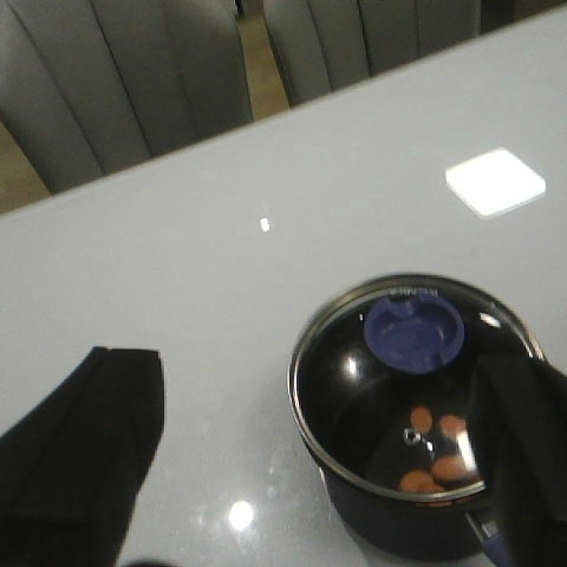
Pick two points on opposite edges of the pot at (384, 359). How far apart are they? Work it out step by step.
True size ≈ 18.9 cm
Edges: (359, 534), (443, 277)
Apparent size = sqrt((443 - 359)^2 + (534 - 277)^2) = 270 px
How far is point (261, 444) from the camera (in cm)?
46.9
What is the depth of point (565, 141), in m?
0.693
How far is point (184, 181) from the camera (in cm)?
76.1
